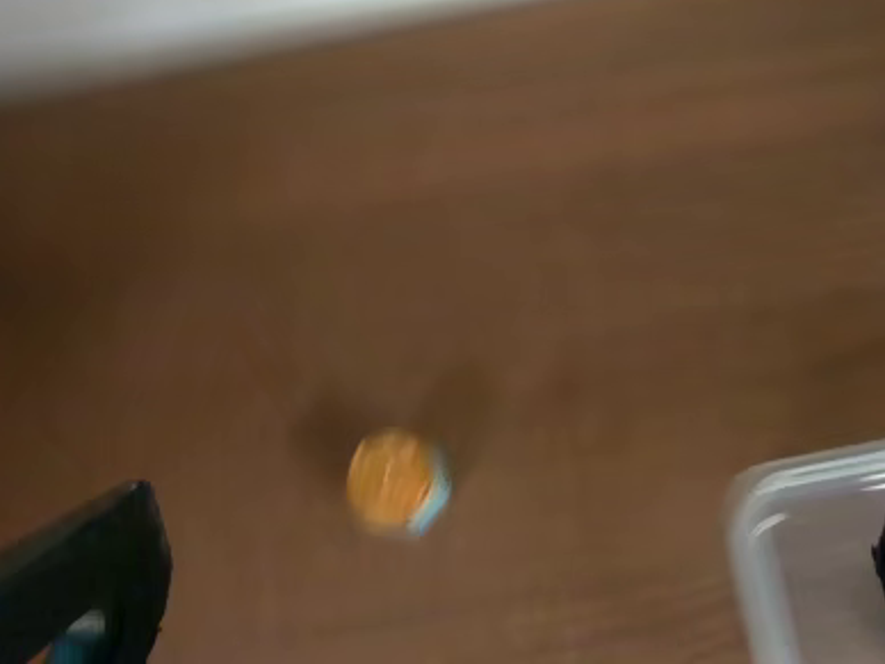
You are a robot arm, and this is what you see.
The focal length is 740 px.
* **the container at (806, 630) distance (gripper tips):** 12.6 inches
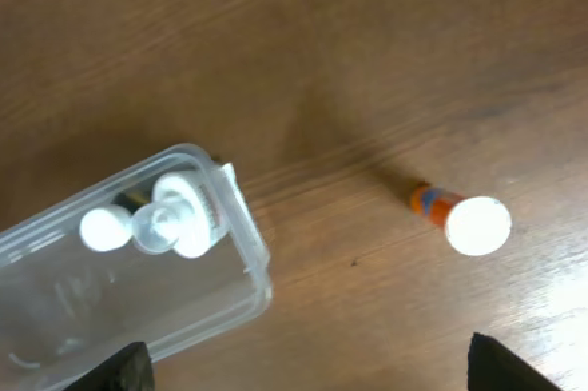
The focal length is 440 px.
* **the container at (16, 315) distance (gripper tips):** 17.5 inches
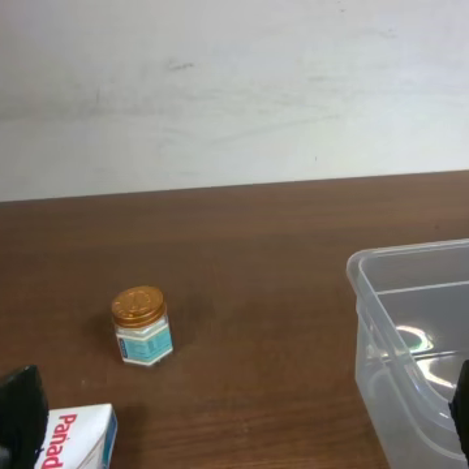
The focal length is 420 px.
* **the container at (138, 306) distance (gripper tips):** 9.0 inches
